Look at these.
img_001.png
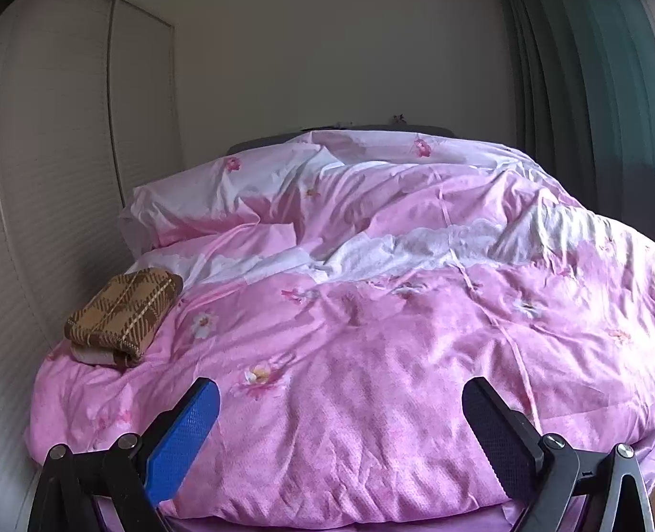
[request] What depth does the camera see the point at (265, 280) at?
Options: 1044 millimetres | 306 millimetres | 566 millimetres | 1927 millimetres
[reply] 566 millimetres
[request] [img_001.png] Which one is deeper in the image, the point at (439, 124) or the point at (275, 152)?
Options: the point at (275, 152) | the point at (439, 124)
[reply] the point at (439, 124)
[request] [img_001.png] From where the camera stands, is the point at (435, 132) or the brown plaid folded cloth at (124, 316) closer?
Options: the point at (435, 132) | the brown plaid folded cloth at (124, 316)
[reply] the brown plaid folded cloth at (124, 316)
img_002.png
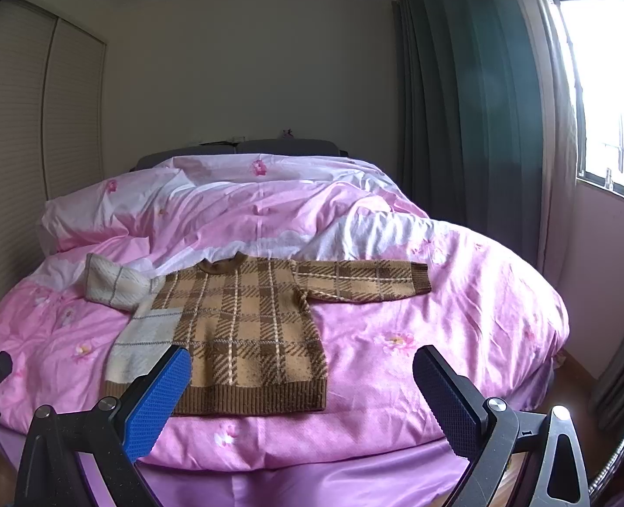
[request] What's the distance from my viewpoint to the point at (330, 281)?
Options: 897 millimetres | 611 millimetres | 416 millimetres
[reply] 611 millimetres
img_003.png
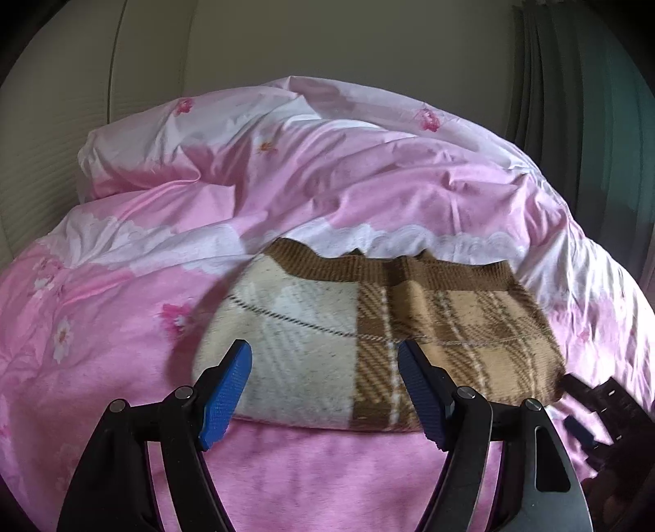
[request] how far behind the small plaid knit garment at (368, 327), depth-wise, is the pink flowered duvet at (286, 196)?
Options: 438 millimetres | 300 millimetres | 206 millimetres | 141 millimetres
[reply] 206 millimetres
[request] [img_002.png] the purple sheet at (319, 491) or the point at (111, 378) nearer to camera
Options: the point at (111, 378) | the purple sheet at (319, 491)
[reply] the purple sheet at (319, 491)
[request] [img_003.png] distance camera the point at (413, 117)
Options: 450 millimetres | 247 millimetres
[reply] 450 millimetres
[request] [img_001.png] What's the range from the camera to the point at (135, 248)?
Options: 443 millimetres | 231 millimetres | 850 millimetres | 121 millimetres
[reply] 850 millimetres
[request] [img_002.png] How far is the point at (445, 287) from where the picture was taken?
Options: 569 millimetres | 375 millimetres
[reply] 569 millimetres
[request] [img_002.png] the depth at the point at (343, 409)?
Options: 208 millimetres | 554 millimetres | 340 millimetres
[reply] 340 millimetres
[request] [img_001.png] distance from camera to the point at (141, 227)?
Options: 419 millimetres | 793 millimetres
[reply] 793 millimetres
